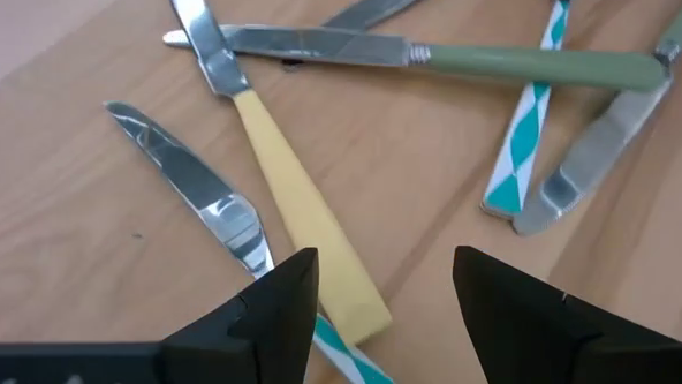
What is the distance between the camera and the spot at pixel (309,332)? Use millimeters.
Close to 91 mm.

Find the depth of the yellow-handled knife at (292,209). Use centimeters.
Approximately 14.2 cm.

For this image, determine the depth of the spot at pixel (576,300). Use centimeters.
6.9 cm or so.

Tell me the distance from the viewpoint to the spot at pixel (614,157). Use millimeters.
It's about 157 mm away.

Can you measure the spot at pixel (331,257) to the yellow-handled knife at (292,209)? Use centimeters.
approx 2.4 cm

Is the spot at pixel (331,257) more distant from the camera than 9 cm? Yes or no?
yes

